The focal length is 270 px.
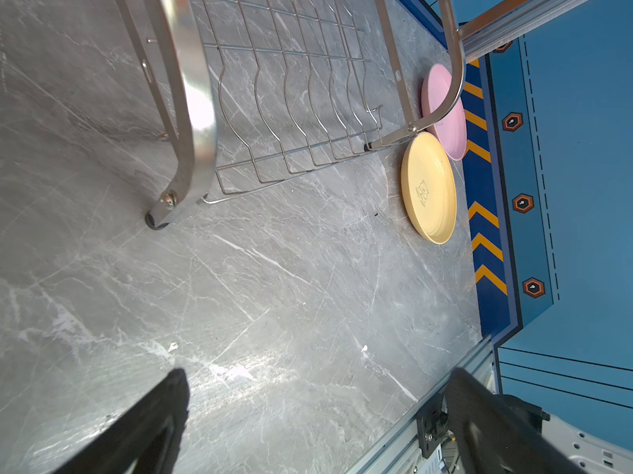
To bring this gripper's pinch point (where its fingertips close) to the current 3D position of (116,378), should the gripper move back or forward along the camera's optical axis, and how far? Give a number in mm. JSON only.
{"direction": "forward", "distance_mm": 97}

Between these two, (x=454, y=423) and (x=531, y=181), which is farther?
(x=531, y=181)

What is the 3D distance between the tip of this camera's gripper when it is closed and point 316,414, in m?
0.26

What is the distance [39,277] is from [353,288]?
303 mm

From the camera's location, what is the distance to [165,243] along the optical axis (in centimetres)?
21.9

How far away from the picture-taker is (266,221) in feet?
0.93

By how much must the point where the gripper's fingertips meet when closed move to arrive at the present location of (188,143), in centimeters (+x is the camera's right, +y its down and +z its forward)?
(-5.1, -8.5, 1.2)

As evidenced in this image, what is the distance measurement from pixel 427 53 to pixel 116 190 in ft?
2.23

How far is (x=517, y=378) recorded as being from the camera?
68.5 cm

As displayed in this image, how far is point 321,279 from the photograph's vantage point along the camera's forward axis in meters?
0.33

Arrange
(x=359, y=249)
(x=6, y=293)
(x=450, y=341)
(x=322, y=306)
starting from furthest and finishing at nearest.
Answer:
(x=450, y=341) > (x=359, y=249) > (x=322, y=306) > (x=6, y=293)

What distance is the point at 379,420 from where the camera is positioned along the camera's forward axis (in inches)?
14.98

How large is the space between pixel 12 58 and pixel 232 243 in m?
0.18

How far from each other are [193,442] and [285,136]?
11.33 inches

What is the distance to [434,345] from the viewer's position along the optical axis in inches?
19.98

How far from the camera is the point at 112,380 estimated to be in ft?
0.62

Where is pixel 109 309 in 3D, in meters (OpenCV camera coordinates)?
(-0.147, 0.048, 0.192)

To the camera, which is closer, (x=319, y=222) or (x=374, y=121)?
(x=319, y=222)

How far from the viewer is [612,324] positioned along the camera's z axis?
0.56m

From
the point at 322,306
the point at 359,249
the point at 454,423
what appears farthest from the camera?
the point at 359,249

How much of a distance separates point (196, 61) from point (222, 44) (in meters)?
0.21

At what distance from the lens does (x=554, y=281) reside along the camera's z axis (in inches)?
24.53

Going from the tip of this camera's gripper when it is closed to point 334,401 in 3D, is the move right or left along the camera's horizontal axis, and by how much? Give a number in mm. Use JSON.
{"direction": "right", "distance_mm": 22}

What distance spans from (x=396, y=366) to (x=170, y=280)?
0.35 meters

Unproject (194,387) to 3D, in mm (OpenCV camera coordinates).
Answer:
(-102, 117, 225)

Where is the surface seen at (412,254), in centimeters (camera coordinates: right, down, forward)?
(17.6, 2.9, 48.3)
